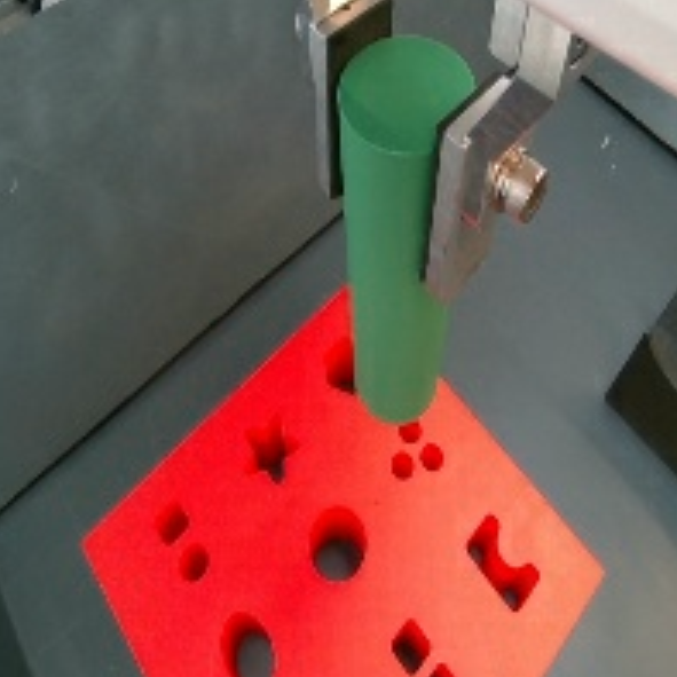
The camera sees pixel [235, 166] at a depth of 45 cm.
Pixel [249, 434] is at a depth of 37 cm.
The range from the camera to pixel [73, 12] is 37 cm.
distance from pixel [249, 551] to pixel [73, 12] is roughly 30 cm
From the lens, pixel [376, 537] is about 34 cm away.
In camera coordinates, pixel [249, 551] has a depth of 34 cm.
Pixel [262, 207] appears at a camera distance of 46 cm.
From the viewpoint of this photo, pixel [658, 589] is 37 cm away.
